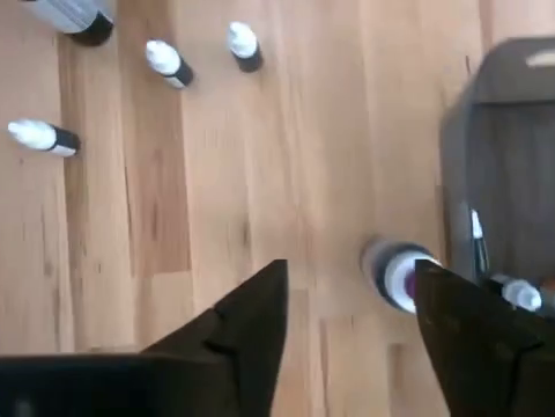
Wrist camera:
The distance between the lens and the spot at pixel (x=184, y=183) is 276 millimetres.
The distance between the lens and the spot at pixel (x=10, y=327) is 285 millimetres.
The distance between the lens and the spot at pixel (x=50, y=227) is 285 millimetres.
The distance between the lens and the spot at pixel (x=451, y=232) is 253 millimetres.
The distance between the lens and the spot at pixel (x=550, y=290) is 229 millimetres.
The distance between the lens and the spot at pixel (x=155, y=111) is 280 millimetres.
